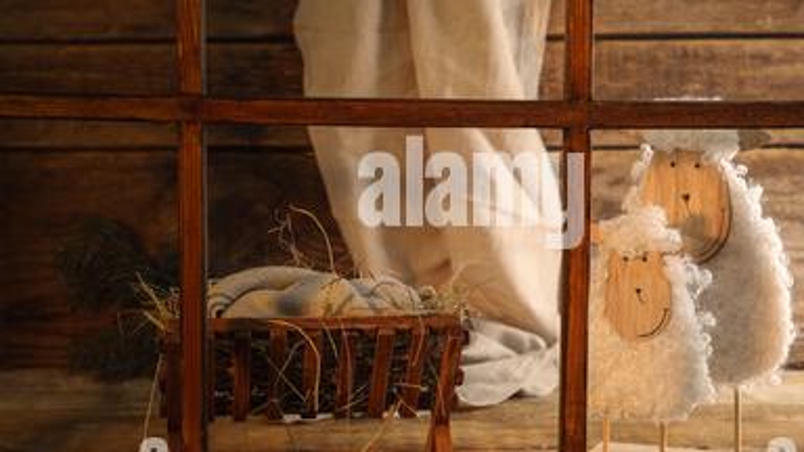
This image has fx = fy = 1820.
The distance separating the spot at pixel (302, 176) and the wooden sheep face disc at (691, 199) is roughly 0.5 m.
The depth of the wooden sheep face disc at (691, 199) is 1.4 m.
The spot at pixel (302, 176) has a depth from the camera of 1.7 m.
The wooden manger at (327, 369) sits 1.5 m from the camera.
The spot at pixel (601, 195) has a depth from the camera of 1.7 m.
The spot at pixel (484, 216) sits 1.6 m from the camera.
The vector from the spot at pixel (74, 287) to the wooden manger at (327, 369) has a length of 0.3 m.
